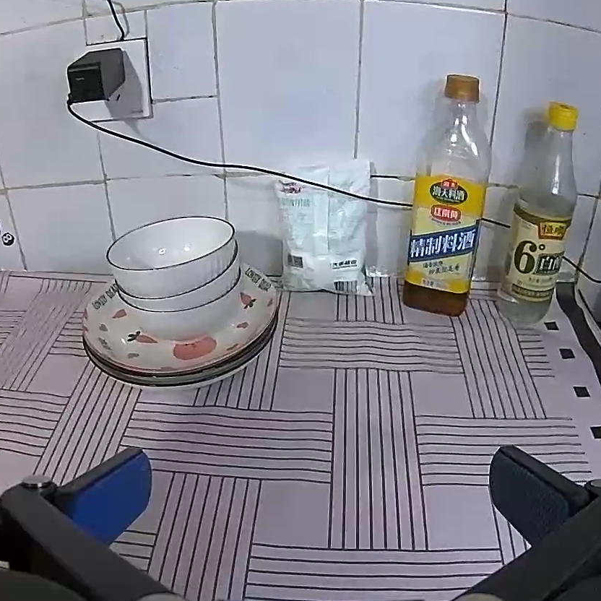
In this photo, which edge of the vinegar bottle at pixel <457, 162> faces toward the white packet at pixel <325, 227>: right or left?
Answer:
left
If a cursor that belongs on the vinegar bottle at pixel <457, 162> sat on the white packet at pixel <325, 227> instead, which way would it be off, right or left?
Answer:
left
